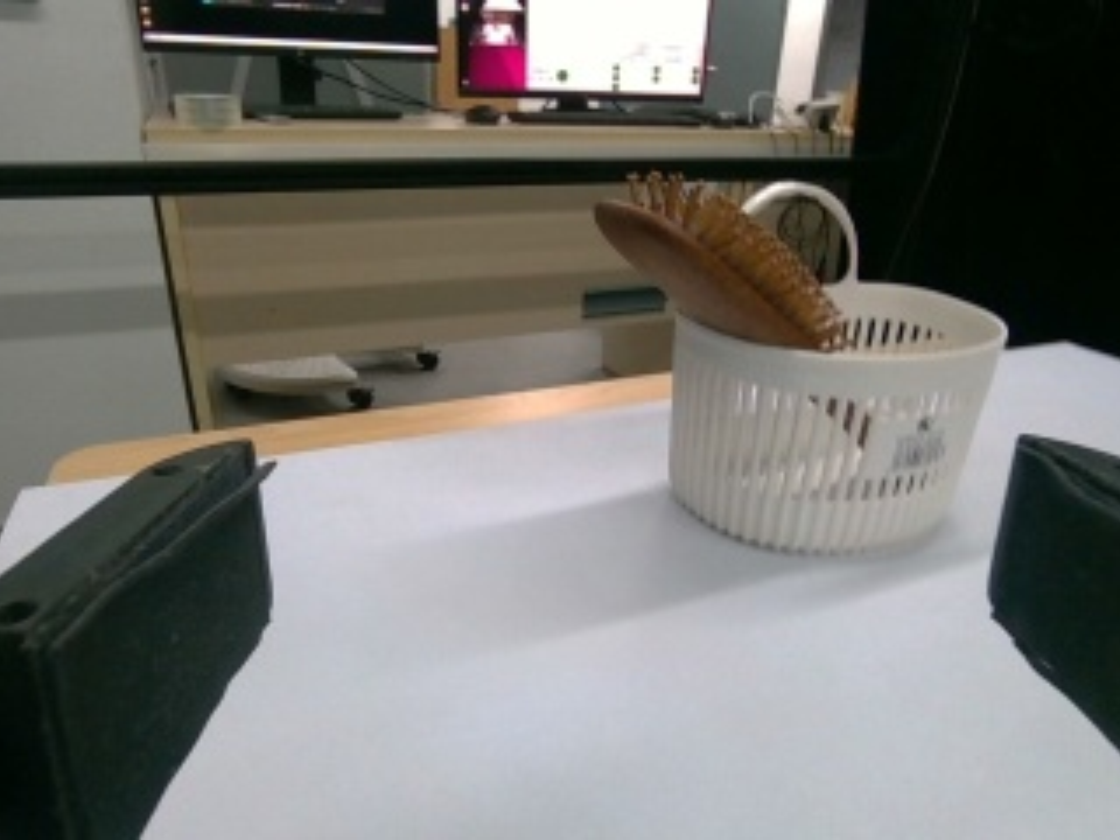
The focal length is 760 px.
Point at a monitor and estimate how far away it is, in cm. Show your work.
Position in the image: (565, 50)
Opposite edges: (456, 56), (705, 56)
Size in pixels = 705 - 456 = 249 px
True size: about 60.8 cm
Depth = focal length * true size / size in pixels = 760 * 60.8 / 249 = 185.6 cm
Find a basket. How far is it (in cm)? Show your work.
Position in the image: (820, 439)
Opposite edges: (676, 344), (968, 443)
Size in pixels = sqrt((968 - 676)^2 + (443 - 344)^2) = 308 px
True size: about 14.3 cm
Depth = focal length * true size / size in pixels = 760 * 14.3 / 308 = 35.3 cm
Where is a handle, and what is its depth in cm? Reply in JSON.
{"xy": [778, 190], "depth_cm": 38.6}
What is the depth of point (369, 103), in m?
2.034
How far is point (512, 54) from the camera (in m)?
1.724
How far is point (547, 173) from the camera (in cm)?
120.9
